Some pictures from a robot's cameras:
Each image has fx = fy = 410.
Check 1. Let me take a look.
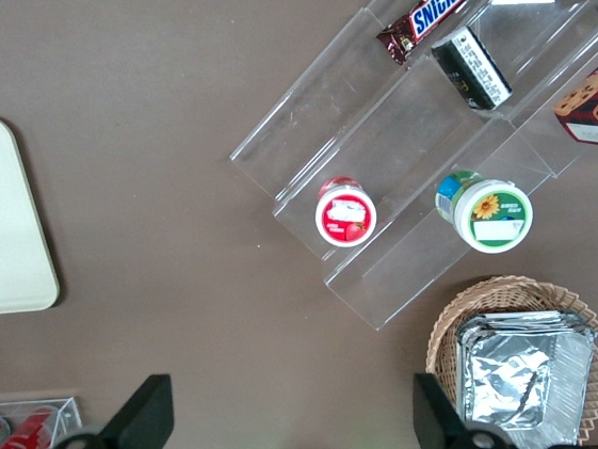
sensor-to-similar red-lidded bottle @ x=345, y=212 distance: 0.369 m.
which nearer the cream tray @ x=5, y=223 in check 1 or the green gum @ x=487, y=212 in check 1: The green gum.
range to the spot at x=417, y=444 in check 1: 0.635 m.
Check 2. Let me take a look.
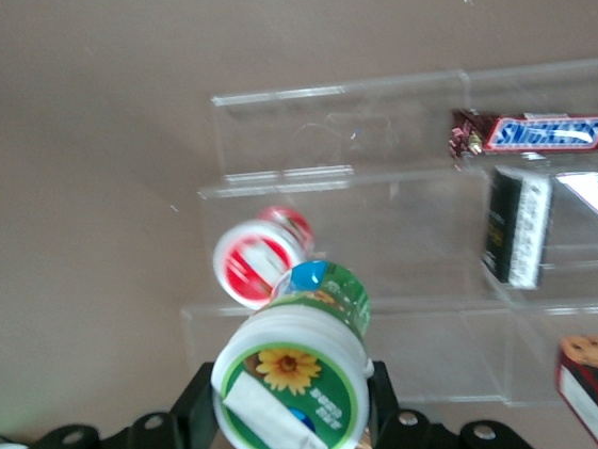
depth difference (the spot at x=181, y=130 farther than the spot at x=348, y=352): 0.297 m.
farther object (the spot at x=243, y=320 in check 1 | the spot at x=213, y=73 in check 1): The spot at x=243, y=320 in check 1.
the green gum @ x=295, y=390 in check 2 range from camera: 0.132 m.
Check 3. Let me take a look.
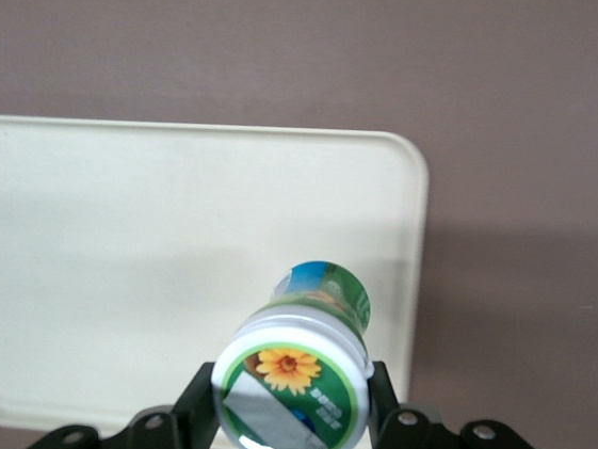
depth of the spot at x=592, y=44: 0.268 m.
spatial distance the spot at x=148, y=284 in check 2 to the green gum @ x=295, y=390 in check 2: 0.378 m.
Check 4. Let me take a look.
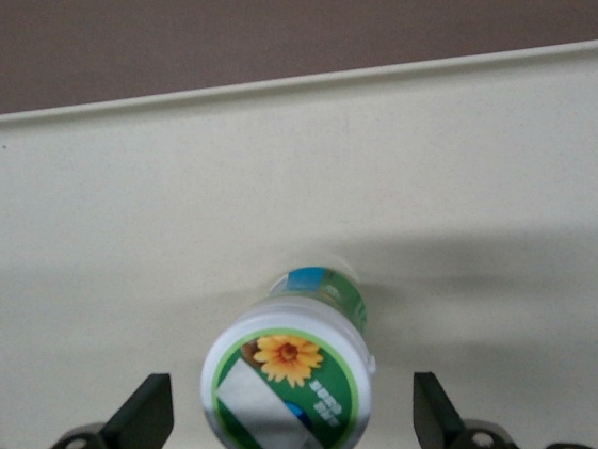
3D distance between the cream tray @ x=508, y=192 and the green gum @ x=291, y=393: 0.137 m.
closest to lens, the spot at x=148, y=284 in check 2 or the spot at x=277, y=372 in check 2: The spot at x=277, y=372 in check 2.
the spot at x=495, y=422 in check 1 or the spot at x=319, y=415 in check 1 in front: The spot at x=495, y=422 in check 1.
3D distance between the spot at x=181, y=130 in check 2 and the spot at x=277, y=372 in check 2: 0.348 m.
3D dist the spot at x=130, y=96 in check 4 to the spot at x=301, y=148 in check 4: 0.092 m.
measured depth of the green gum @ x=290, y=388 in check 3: 0.132 m.
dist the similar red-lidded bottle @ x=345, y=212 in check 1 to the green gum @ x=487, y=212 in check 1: 0.120 m.
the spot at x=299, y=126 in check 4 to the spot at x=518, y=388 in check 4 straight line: 0.170 m.
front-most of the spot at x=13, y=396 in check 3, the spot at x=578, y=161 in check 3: The spot at x=578, y=161 in check 3.
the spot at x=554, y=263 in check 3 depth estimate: 0.294 m.
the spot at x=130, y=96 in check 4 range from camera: 0.215 m.
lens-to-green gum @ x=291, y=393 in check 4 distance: 0.127 m.
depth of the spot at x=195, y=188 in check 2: 0.439 m.
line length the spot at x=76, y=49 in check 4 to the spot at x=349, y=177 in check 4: 0.155 m.
